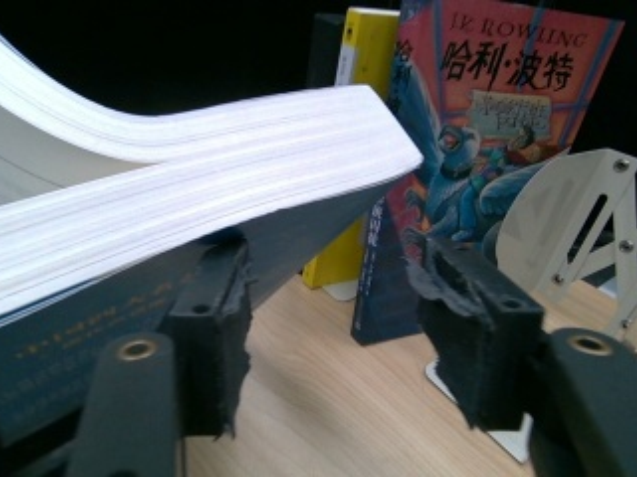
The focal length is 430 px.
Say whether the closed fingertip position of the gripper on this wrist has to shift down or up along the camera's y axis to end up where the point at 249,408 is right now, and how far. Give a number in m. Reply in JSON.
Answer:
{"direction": "down", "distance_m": 0.102}

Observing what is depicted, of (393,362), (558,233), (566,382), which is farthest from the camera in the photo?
(558,233)

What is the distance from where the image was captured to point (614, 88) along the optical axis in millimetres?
1455

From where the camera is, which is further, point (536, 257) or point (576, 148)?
point (576, 148)

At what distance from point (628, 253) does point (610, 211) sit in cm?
3.3

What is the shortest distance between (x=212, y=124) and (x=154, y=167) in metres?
0.026

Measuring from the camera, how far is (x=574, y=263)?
0.362 metres

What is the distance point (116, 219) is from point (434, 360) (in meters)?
0.295

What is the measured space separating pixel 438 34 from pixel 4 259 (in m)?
0.254

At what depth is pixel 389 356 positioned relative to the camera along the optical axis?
12.96 inches

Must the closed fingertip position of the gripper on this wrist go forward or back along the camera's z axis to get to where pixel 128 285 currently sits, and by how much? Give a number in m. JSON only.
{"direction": "back", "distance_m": 0.022}

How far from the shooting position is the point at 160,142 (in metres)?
0.105

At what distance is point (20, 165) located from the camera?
0.124 m

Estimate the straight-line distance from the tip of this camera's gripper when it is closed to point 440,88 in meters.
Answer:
0.205

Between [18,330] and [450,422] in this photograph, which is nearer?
[18,330]

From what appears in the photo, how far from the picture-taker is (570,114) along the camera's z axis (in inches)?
12.98

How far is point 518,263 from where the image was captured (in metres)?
0.358

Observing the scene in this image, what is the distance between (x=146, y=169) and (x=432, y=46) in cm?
21.7

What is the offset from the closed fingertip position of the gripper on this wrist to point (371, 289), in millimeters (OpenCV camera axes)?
(34, 30, 201)

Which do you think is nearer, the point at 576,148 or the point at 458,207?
the point at 458,207

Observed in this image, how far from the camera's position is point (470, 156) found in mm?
313

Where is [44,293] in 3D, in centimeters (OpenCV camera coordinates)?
(-5.1, 1.0, 7.9)

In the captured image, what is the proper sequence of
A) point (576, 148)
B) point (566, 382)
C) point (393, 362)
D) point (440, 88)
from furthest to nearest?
1. point (576, 148)
2. point (393, 362)
3. point (440, 88)
4. point (566, 382)

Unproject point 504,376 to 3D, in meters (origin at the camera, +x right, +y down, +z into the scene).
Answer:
(0.032, 0.024, 0.075)

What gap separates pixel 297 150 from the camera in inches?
5.04

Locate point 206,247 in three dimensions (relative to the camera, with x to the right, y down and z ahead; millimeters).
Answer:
(-26, 2, 100)

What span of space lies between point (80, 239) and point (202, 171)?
0.032 meters
